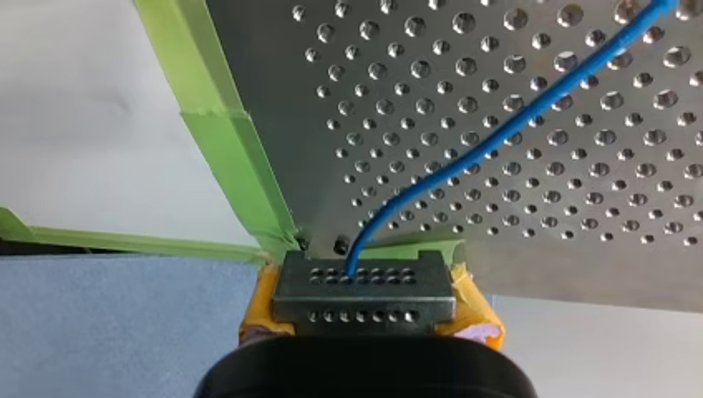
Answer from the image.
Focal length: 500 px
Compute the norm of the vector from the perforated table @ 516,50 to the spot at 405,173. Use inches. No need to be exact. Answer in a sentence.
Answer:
The estimated distance from the spot at 405,173 to the perforated table @ 516,50 is 4 inches.
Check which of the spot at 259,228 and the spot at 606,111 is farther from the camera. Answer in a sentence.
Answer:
Comparing the spot at 259,228 with the spot at 606,111, the object at greater depth is the spot at 259,228.
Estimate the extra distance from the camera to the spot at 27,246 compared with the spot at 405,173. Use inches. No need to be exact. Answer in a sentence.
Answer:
Compared with the spot at 405,173, the spot at 27,246 is farther from the lens by 8 inches.
